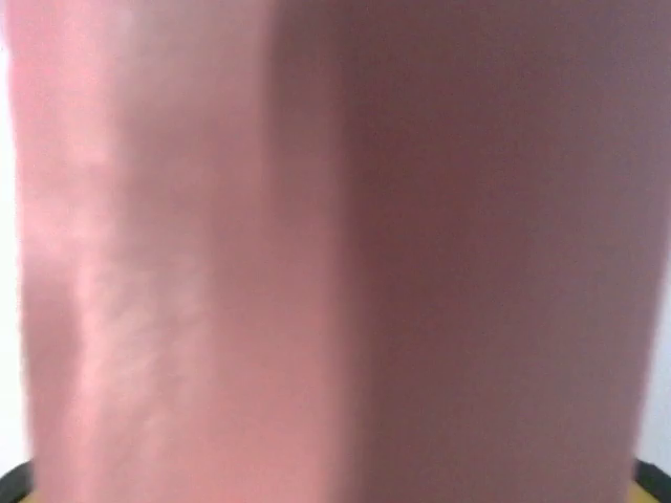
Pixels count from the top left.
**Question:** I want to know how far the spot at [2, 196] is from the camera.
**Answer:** It's roughly 112 mm from the lens.

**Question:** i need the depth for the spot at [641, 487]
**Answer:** Somewhere near 57 mm.

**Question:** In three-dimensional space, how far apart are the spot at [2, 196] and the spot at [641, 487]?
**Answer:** The distance is about 154 mm.

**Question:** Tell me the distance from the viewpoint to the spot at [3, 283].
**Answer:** Approximately 114 mm.

